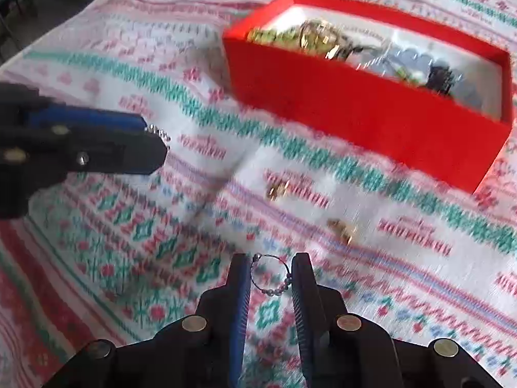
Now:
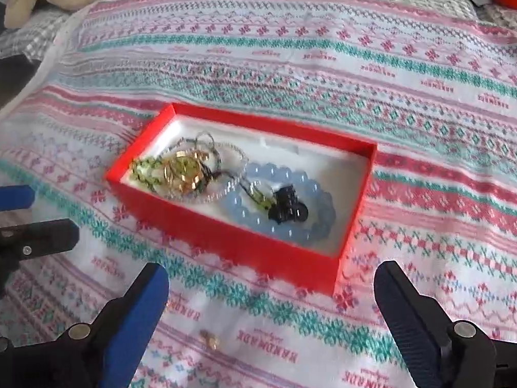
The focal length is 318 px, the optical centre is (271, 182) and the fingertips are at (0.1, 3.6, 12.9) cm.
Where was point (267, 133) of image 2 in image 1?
[400, 27]
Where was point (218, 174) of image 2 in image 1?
[358, 49]
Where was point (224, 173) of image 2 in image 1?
[365, 48]
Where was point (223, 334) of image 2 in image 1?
[360, 222]
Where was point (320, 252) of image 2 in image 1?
[490, 118]
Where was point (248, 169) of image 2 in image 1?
[390, 50]
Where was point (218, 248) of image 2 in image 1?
[344, 133]
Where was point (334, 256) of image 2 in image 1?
[503, 124]
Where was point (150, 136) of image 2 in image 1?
[269, 15]
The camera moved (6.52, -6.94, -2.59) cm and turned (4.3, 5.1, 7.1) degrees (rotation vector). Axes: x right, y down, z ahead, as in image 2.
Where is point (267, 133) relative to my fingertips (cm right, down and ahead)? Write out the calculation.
In image 1: (400, 27)
Lens distortion: too large to triangulate
Estimated depth ≈ 23.8 cm
Right of the camera = (x - centre x) · depth / focal length = (267 - 271) · 23.8 / 318 = -0.3 cm
Down from the camera = (y - centre y) · depth / focal length = (133 - 182) · 23.8 / 318 = -3.7 cm
From the fingertips = (right, down, depth) - fingertips = (-0.3, -3.7, 23.8) - (0.1, 3.6, 12.9) = (-0.4, -7.3, 10.9) cm
Would closing now pinch that exact spot? no
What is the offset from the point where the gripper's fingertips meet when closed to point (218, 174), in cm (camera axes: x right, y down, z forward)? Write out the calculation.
In image 1: (358, 49)
Lens distortion: too large to triangulate
Estimated depth ≈ 21.8 cm
Right of the camera = (x - centre x) · depth / focal length = (218 - 271) · 21.8 / 318 = -3.6 cm
Down from the camera = (y - centre y) · depth / focal length = (174 - 182) · 21.8 / 318 = -0.5 cm
From the fingertips = (right, down, depth) - fingertips = (-3.6, -0.5, 21.8) - (0.1, 3.6, 12.9) = (-3.7, -4.1, 8.9) cm
Would closing now pinch that exact spot? no
